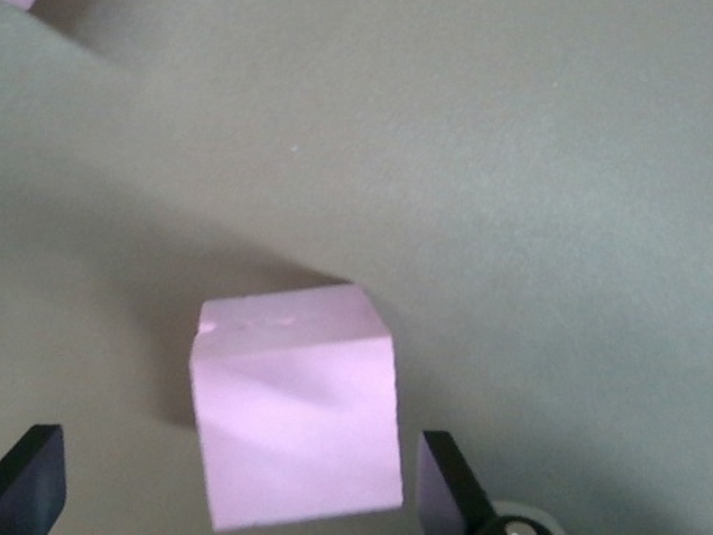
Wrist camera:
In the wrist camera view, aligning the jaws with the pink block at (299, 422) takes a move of 0.016 m right and 0.002 m up.
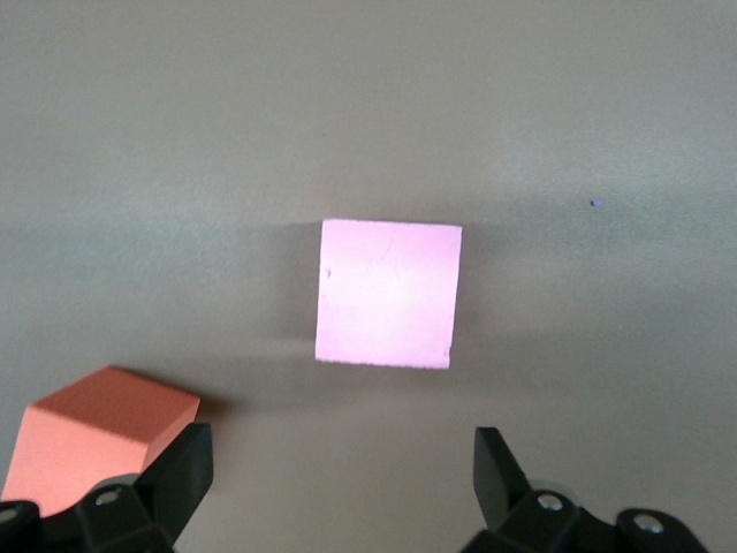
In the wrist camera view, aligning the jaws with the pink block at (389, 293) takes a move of 0.018 m right and 0.054 m up.
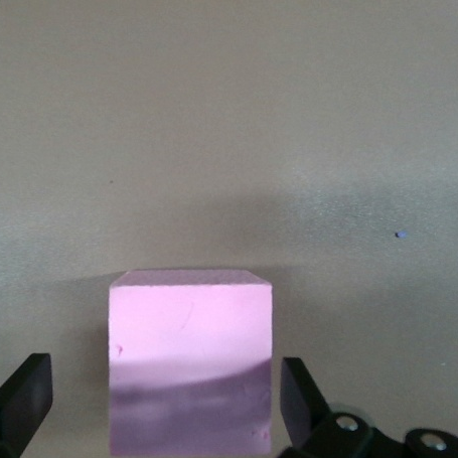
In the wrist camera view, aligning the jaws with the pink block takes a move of 0.010 m right and 0.015 m up.
